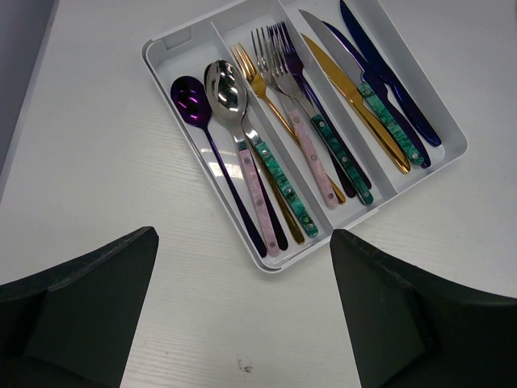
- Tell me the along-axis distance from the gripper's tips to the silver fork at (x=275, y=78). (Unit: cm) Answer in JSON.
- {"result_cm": 25.1}
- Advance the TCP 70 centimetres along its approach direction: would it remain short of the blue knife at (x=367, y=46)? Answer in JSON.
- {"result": false}
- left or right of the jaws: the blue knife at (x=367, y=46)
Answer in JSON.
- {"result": "right"}
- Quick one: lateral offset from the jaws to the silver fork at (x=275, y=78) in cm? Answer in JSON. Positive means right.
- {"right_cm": 2.7}
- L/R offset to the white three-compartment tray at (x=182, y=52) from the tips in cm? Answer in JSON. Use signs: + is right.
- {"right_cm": -7.9}
